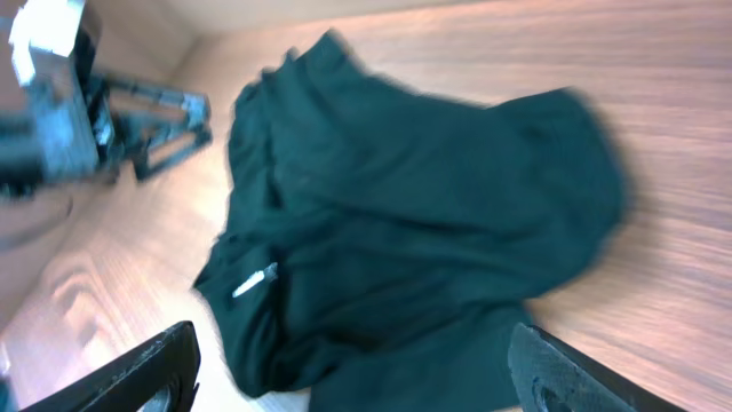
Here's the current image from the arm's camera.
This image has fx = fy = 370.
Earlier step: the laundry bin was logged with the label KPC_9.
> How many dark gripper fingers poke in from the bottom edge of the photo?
Two
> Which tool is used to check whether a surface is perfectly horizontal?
A spirit level
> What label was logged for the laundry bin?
KPC_9
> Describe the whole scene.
A rumpled piece of dark blue-green cloth is spread over a light brown wooden surface. Another robotic arm or gripper, out of focus, reaches in from the upper left. Two dark, ridged fingers belonging to the camera's own gripper show along the bottom.
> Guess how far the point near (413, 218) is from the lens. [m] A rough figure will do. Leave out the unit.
0.34
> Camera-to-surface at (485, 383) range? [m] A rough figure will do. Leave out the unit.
0.27
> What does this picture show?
A crumpled dark teal garment lies on a wooden surface, with a blurry robotic arm at the upper left and two dark gripper fingers at the bottom edge.
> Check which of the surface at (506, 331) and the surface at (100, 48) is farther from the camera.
surface at (100, 48)
